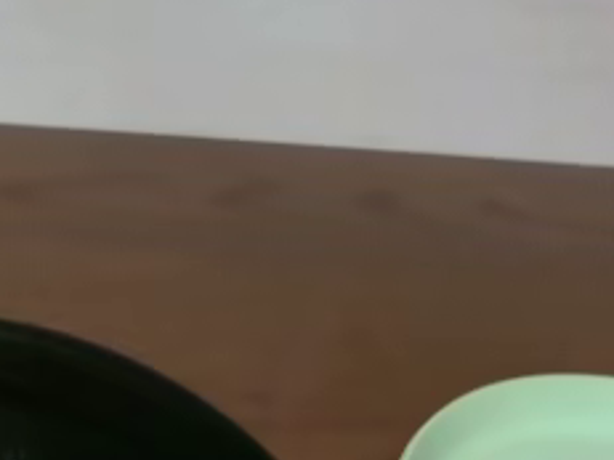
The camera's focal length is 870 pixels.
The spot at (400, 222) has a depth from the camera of 0.534 meters.
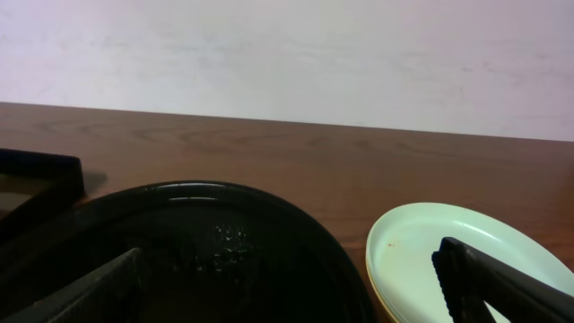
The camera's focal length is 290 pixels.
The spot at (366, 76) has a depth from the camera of 0.548 meters.
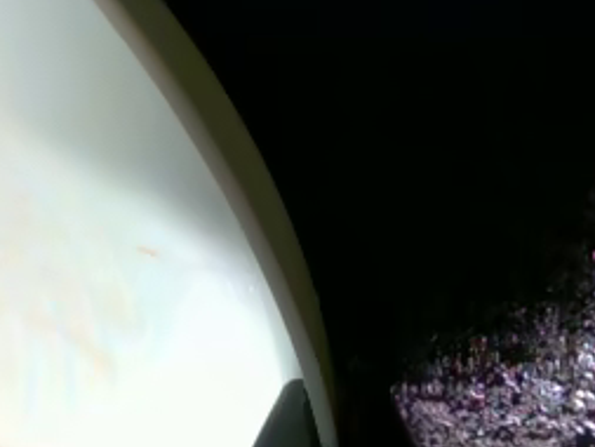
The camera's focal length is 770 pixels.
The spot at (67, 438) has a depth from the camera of 0.129 meters.
